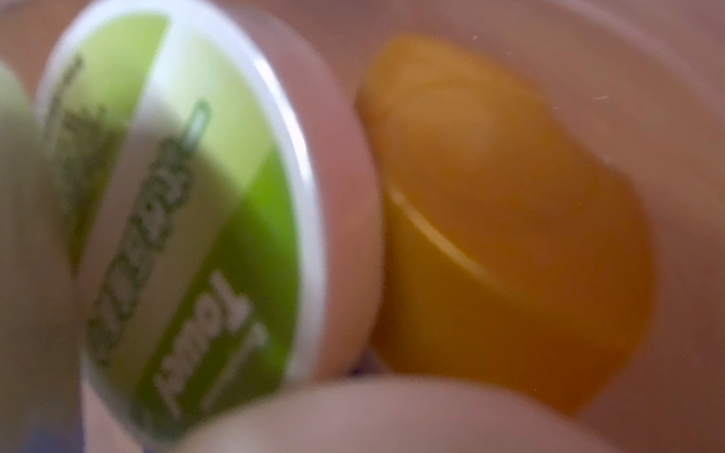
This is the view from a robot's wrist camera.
* **point [720, 281] z-depth:** 18.7 centimeters
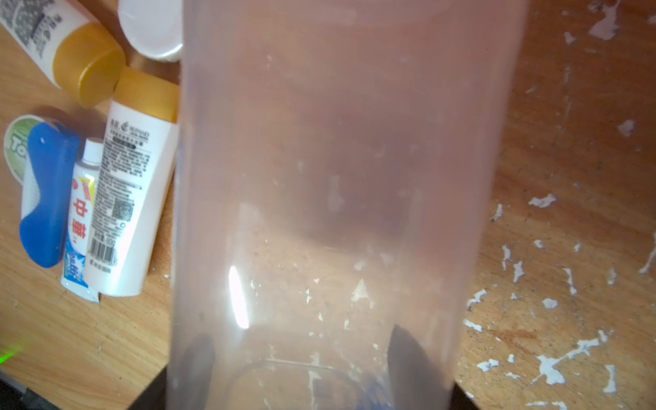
* **point [151, 147] z-depth:** 13.3 centimeters
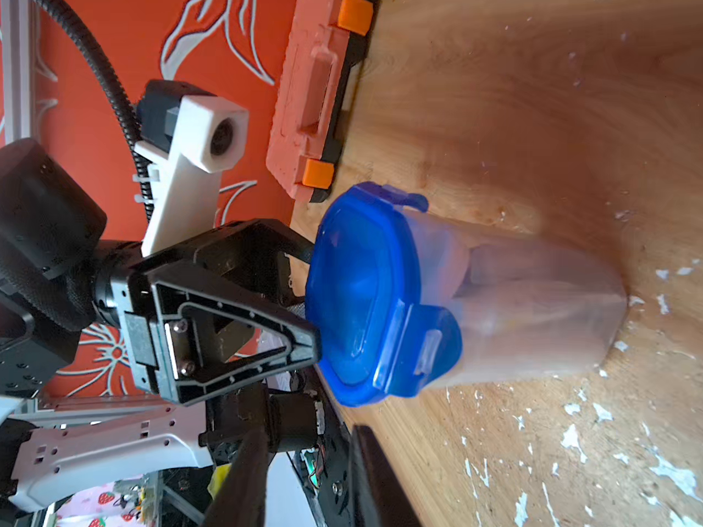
* **point [254, 506] z-depth:** 7.4 centimeters
